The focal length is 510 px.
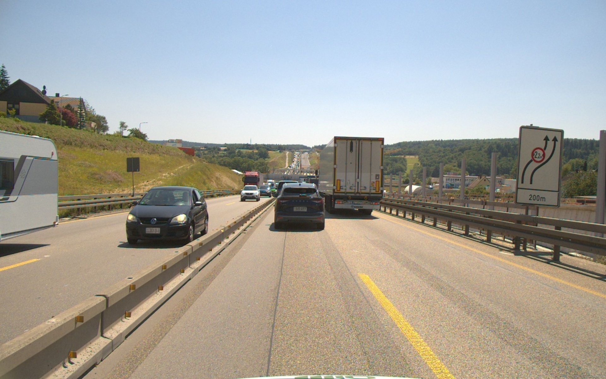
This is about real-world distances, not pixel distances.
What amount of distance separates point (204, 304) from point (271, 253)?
201 inches

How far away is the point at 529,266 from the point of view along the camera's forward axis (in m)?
10.4

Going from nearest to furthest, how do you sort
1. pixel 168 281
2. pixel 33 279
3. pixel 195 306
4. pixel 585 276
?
pixel 195 306, pixel 168 281, pixel 33 279, pixel 585 276

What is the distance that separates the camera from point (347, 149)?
85.3 feet

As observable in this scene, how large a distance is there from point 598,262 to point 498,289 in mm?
4633

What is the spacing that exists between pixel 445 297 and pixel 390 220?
16263 mm

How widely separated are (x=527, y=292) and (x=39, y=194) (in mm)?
10609

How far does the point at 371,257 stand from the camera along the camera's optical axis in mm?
11211

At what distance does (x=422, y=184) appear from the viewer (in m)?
43.0

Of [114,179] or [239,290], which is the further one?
[114,179]

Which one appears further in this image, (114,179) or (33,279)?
(114,179)

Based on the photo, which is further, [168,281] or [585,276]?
[585,276]

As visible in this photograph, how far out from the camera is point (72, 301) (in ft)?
22.0

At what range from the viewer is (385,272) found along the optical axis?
924 cm

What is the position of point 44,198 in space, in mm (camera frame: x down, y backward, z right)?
(277, -12209, -6304)

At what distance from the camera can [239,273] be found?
8.91m

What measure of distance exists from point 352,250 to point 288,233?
4460 millimetres

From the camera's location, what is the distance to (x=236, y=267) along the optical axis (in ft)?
31.4

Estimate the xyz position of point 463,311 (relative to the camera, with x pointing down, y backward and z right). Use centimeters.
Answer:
(150, -639, 195)

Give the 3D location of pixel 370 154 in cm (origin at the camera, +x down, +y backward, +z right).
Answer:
(-155, -2609, 318)

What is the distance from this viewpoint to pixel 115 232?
1592 centimetres

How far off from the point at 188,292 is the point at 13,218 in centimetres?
575

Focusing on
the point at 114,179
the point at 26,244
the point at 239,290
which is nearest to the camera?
the point at 239,290
